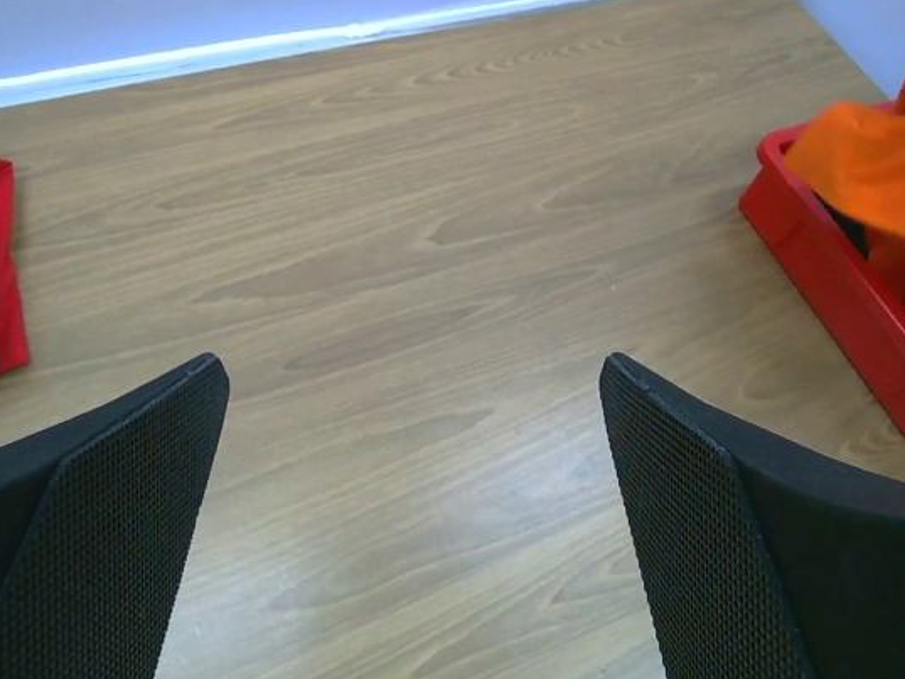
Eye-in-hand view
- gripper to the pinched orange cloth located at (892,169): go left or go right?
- Right.
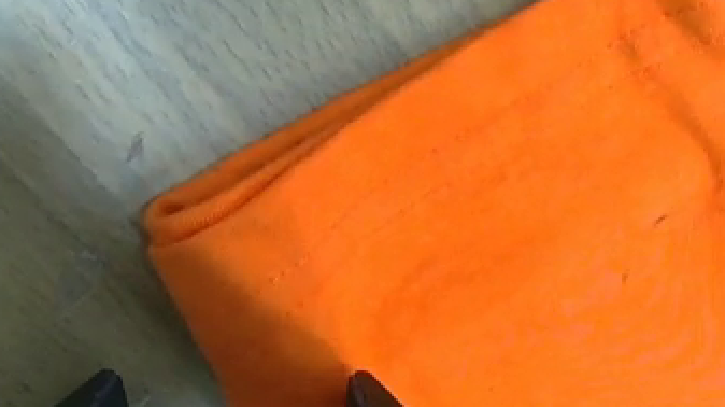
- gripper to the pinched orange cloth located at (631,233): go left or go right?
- Right.
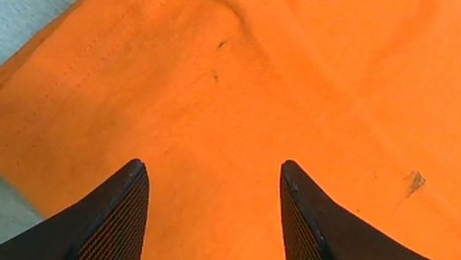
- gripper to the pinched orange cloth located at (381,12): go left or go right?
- Right.
